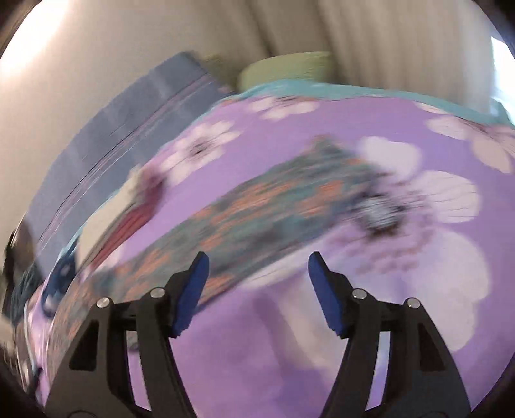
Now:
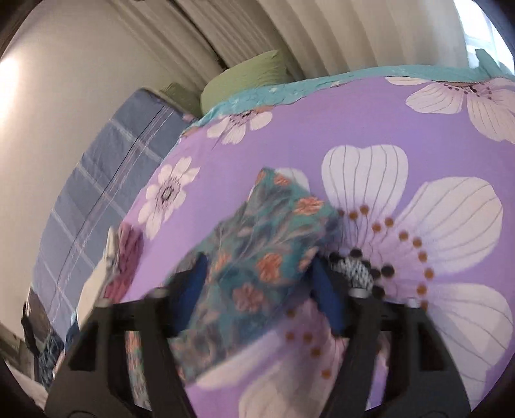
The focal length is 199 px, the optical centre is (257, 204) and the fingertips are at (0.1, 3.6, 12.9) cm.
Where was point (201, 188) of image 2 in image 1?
[238, 149]
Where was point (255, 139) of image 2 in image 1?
[296, 120]
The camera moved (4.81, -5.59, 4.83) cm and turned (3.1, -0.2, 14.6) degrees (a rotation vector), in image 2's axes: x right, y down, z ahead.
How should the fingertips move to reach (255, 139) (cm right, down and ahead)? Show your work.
Same point in image 1: (296, 120)
Lens distortion: too large to triangulate
Depth by eye ≈ 35.0 cm
Right of the camera ≈ -0.4 cm
Down from the camera ≈ -11.9 cm
Offset = (right, down, depth) − fingertips = (-0.4, -11.9, 35.0) − (0.1, 3.6, 12.9) = (-0.5, -15.5, 22.1) cm
Is that point where the fingertips would close? no
